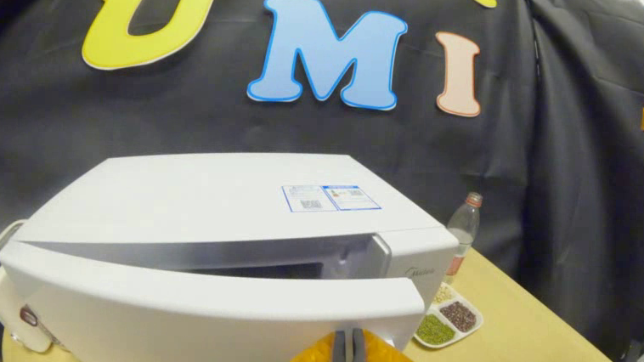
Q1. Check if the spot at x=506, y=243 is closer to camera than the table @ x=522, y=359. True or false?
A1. False

